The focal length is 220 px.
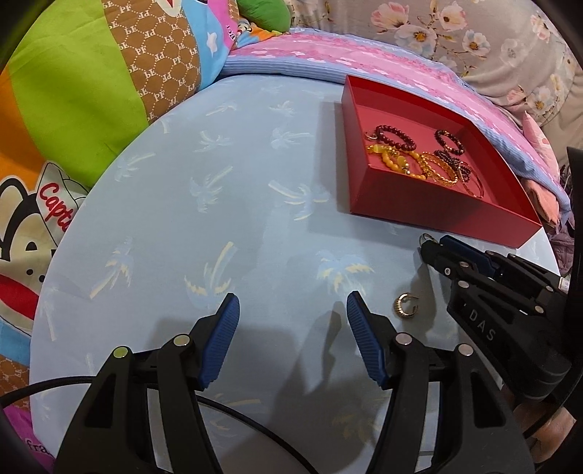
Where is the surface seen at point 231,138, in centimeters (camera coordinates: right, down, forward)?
(-6.5, -10.8, 22.3)

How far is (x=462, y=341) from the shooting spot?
0.388 ft

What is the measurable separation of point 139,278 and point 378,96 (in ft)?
1.227

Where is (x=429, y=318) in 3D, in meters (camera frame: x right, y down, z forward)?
(0.097, 0.057, 0.130)

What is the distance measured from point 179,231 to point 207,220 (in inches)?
0.90

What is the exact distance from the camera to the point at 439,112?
27.0cm

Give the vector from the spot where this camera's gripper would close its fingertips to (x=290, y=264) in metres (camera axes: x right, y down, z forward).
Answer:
(-0.001, -0.017, 0.016)

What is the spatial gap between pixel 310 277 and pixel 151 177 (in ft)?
0.567

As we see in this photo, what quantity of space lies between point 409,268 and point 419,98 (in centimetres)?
28.8

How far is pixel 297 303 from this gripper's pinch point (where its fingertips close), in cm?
0.7

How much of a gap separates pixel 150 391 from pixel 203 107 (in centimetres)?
32.9

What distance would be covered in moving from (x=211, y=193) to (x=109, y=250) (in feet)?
0.329

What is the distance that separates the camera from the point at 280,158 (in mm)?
207

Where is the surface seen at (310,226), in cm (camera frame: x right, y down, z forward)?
(1.4, -0.8, 16.5)

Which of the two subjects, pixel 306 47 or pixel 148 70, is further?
pixel 306 47

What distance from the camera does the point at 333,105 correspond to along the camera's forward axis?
29.4 cm

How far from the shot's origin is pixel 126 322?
11.0 cm

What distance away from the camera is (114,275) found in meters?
0.126

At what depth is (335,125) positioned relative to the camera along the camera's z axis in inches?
10.03

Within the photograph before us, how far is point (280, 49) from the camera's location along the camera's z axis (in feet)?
1.339

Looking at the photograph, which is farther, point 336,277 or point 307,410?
point 336,277

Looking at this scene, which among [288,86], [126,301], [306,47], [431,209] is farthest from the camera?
[306,47]

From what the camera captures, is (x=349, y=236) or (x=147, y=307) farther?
(x=349, y=236)

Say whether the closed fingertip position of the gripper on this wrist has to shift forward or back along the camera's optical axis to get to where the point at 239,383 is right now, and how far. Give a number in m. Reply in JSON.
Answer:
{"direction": "back", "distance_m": 0.028}

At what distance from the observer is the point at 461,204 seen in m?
0.139

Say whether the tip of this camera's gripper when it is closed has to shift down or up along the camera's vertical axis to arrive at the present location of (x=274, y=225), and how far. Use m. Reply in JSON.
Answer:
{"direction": "up", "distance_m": 0.043}

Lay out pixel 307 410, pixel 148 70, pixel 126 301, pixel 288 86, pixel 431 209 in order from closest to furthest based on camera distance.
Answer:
pixel 307 410 < pixel 126 301 < pixel 431 209 < pixel 148 70 < pixel 288 86
